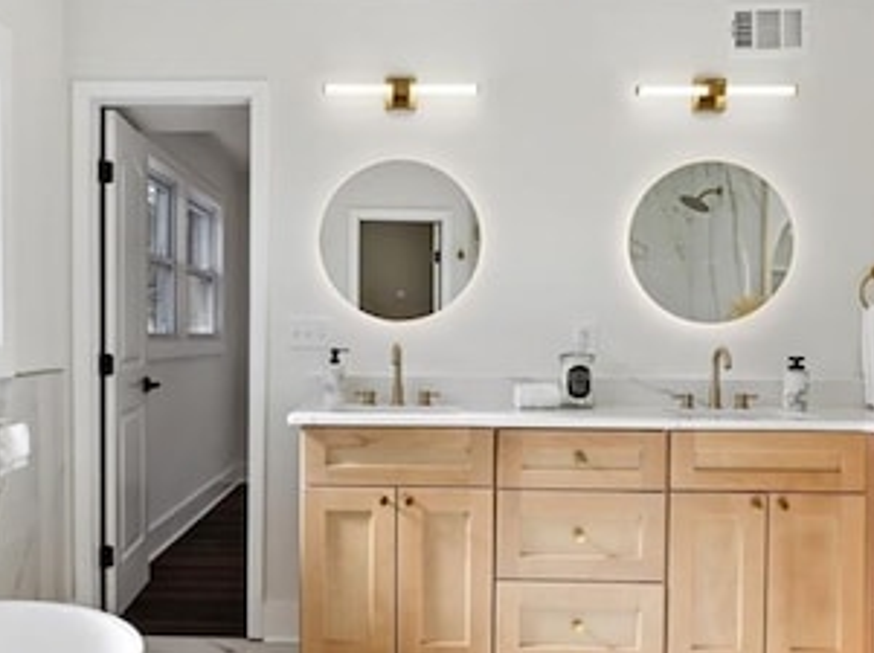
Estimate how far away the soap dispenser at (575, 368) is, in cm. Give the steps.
Opposite edges: (582, 328), (577, 407)
Actual span ≈ 28.2 cm
Apparent span = √((582 − 577)² + (407 − 328)²) = 79 px
Focal length ≈ 850 px
Distance from the camera = focal length × actual span / apparent span = 850 × 28.2 / 79 = 303.4 cm
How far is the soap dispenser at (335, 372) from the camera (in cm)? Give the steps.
Opposite edges: (337, 345), (335, 406)
Actual span ≈ 22.1 cm
Apparent span = √((337 − 335)² + (406 − 345)²) = 61 px
Distance from the camera = focal length × actual span / apparent span = 850 × 22.1 / 61 = 308.0 cm
